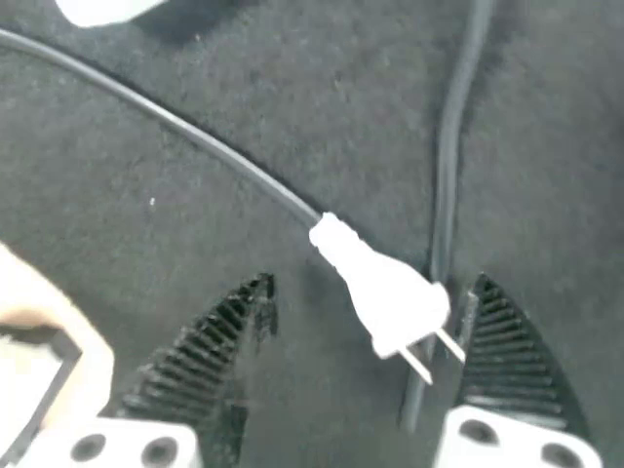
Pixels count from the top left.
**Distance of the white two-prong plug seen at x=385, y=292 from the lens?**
About 13.0cm

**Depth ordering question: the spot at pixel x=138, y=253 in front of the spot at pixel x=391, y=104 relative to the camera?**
No

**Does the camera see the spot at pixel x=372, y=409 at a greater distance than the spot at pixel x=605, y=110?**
Yes

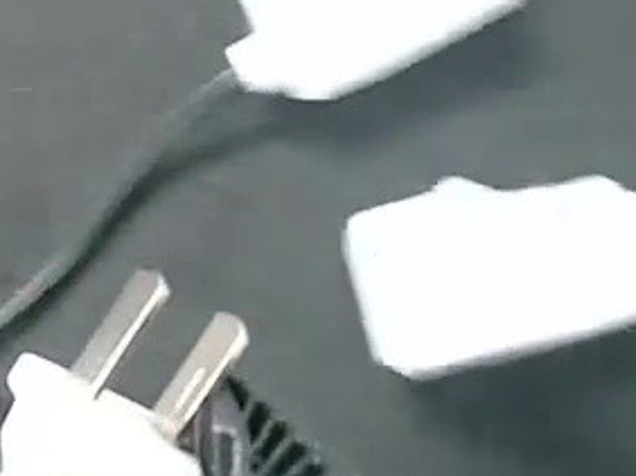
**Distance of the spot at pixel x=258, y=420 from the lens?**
About 12.3cm

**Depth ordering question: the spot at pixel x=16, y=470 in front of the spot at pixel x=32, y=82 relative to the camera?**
Yes

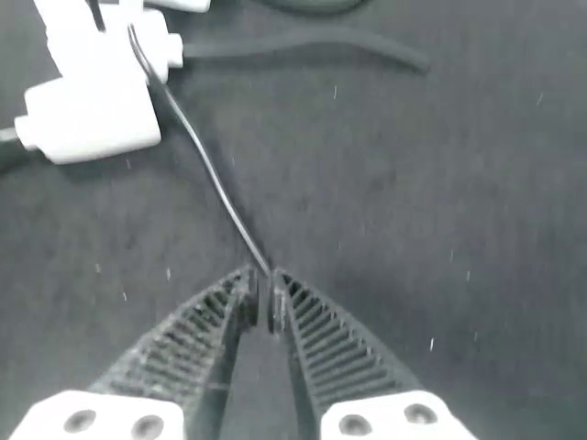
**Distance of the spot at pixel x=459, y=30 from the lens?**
About 21.8cm

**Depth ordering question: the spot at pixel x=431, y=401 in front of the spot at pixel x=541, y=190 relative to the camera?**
Yes

